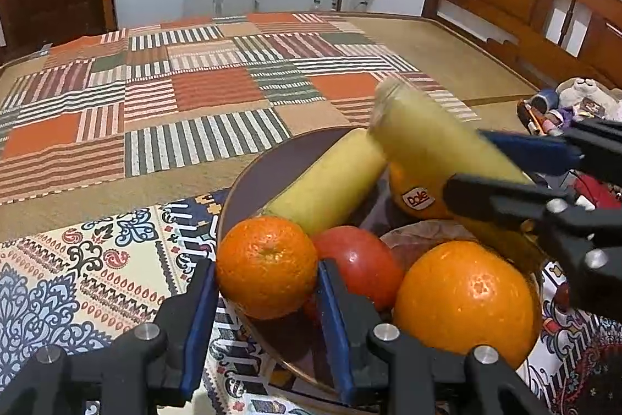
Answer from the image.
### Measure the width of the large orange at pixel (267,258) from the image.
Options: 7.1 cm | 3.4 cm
3.4 cm

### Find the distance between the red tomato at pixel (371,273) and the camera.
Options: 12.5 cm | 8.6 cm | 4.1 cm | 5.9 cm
12.5 cm

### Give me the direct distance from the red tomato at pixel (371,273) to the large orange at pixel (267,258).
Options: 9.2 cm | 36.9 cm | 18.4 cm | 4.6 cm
4.6 cm

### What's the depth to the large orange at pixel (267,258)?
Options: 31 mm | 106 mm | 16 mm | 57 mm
106 mm

